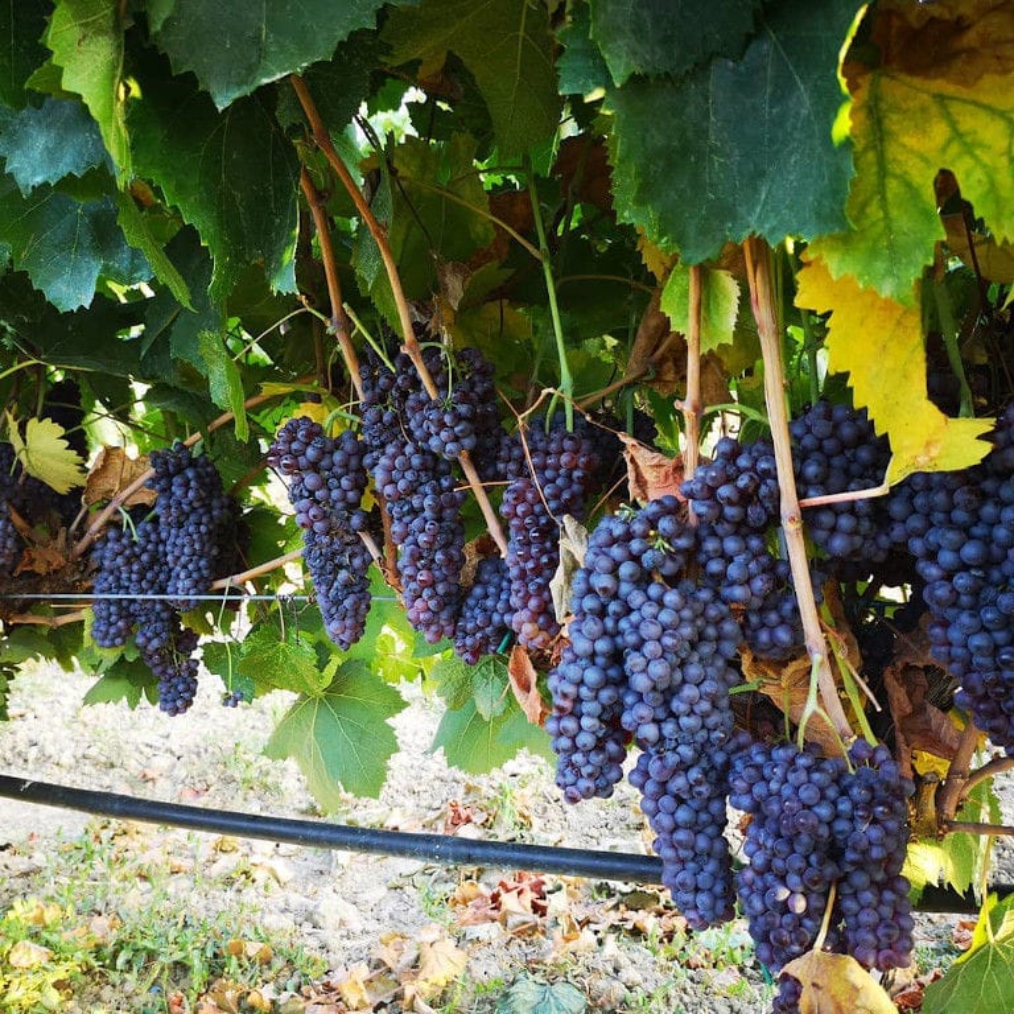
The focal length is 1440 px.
The z-distance from the camera to the yellow grape leaf at (x=889, y=374) is 68.1 cm.
The z-distance from the camera to the grape stem at (x=787, y=478) is 72.2 cm.
The z-distance from the camera to the bunch of purple grapes at (x=329, y=519) is 97.3 cm.
The z-distance from the camera to the green grape leaf at (x=222, y=176) is 81.0 cm.
The z-distance from the camera to point (x=157, y=614) is 125.8 cm.
The z-distance from the camera to point (x=990, y=614) is 69.1 cm.
